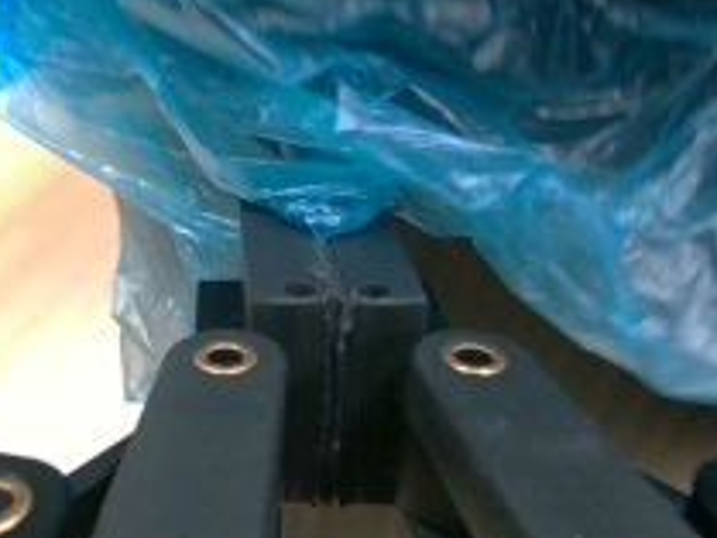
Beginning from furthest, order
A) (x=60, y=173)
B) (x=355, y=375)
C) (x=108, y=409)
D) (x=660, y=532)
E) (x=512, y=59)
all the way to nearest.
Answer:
(x=60, y=173)
(x=108, y=409)
(x=512, y=59)
(x=355, y=375)
(x=660, y=532)

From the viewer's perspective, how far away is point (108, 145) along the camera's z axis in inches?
4.40

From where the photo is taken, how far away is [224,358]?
7.6 cm

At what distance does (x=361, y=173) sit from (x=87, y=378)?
0.223 meters

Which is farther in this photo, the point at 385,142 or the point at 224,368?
the point at 385,142

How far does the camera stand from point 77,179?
368mm

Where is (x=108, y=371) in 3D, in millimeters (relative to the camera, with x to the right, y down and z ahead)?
(-100, 41, 288)

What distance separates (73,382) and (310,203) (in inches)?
8.61

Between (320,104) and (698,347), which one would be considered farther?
(698,347)

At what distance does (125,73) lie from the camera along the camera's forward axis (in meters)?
0.101

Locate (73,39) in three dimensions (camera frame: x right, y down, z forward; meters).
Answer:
(-0.046, -0.037, 0.114)

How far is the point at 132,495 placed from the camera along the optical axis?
0.056 metres

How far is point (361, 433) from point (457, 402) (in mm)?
21

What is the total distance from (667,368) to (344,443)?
5.0cm

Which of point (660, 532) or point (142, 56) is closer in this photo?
point (660, 532)

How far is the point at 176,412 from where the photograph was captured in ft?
0.213

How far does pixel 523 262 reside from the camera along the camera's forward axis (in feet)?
0.332

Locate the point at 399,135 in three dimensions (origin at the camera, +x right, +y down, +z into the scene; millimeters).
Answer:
(5, -17, 96)

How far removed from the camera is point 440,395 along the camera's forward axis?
73mm

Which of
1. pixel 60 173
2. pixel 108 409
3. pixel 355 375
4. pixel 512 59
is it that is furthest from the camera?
pixel 60 173

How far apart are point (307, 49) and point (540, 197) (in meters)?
0.039

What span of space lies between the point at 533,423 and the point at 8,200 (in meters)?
0.343

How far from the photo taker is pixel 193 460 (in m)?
0.060
